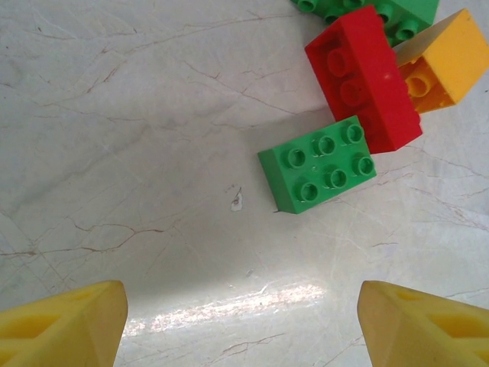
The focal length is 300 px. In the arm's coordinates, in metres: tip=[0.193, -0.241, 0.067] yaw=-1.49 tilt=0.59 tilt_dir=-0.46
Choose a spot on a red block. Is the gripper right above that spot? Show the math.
Red block: at (352, 57)
Where the gripper would land: (206, 263)
Error right in the picture ≈ 0.060 m
Error up in the picture ≈ 0.093 m
Picture right, in the arm's axes = (cos(yaw), sin(yaw)) = (cos(-1.49), sin(-1.49)) = (0.081, -0.997)
Picture up, in the arm's axes = (-sin(yaw), cos(yaw)) = (0.997, 0.081)
Move = error right × picture right + error up × picture up = 0.060 × (0.081, -0.997) + 0.093 × (0.997, 0.081) = (0.098, -0.052) m
Goal = tip + move = (0.193, -0.241) + (0.098, -0.052) = (0.291, -0.293) m
Length of the move = √(0.098² + (-0.052)²) = 0.111 m
Lined up (within 0.02 m)? 0.111 ≥ 0.02, so no
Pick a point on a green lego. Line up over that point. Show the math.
Green lego: at (319, 164)
Where the gripper would land: (206, 263)
Error right in the picture ≈ 0.048 m
Error up in the picture ≈ 0.046 m
Picture right, in the arm's axes = (cos(yaw), sin(yaw)) = (cos(-1.49), sin(-1.49)) = (0.081, -0.997)
Picture up, in the arm's axes = (-sin(yaw), cos(yaw)) = (0.997, 0.081)
Move = error right × picture right + error up × picture up = 0.048 × (0.081, -0.997) + 0.046 × (0.997, 0.081) = (0.050, -0.044) m
Goal = tip + move = (0.193, -0.241) + (0.050, -0.044) = (0.243, -0.285) m
Length of the move = √(0.050² + (-0.044)²) = 0.067 m
Lined up already (within 0.02 m)? 0.067 ≥ 0.02, so no
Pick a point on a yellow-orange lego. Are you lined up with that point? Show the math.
Yellow-orange lego: at (442, 63)
Where the gripper would land: (206, 263)
Error right in the picture ≈ 0.107 m
Error up in the picture ≈ 0.096 m
Picture right, in the arm's axes = (cos(yaw), sin(yaw)) = (cos(-1.49), sin(-1.49)) = (0.081, -0.997)
Picture up, in the arm's axes = (-sin(yaw), cos(yaw)) = (0.997, 0.081)
Move = error right × picture right + error up × picture up = 0.107 × (0.081, -0.997) + 0.096 × (0.997, 0.081) = (0.104, -0.099) m
Goal = tip + move = (0.193, -0.241) + (0.104, -0.099) = (0.297, -0.340) m
Length of the move = √(0.104² + (-0.099)²) = 0.144 m
Lined up (within 0.02 m)? 0.144 ≥ 0.02, so no
